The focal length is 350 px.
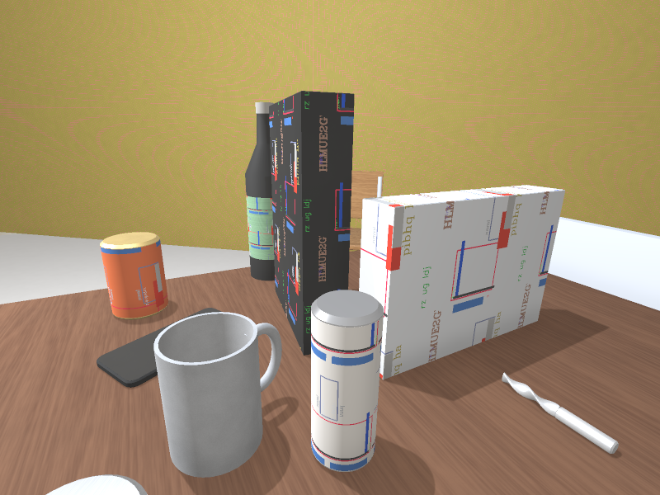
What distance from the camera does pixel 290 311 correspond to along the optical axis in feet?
1.555

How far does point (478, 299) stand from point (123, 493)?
0.381 m

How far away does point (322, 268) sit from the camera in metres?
0.394

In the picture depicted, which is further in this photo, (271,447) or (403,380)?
(403,380)

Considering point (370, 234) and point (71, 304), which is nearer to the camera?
point (370, 234)

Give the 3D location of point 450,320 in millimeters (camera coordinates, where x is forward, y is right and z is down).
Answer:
(408, 139, 84)

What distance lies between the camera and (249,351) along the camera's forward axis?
0.264 meters

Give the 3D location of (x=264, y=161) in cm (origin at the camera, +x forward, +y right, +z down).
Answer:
(58.3, -10.8, -14.2)

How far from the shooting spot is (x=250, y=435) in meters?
0.281

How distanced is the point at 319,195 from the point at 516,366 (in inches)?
11.69

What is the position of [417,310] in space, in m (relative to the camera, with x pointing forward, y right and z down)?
(0.377, 0.094, 0.067)

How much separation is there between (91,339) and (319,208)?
340 mm

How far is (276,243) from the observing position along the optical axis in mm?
539

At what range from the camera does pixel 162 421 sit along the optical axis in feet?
1.051

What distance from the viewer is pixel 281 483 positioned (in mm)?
266

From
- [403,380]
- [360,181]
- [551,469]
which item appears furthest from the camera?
[360,181]

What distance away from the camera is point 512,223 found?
0.417 metres

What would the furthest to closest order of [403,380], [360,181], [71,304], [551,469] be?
[360,181] > [71,304] > [403,380] > [551,469]

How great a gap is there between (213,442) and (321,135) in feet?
0.924

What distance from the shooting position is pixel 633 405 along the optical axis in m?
0.349

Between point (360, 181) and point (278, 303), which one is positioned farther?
point (360, 181)

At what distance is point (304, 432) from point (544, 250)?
378 mm

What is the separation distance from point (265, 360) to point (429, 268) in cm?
21.4
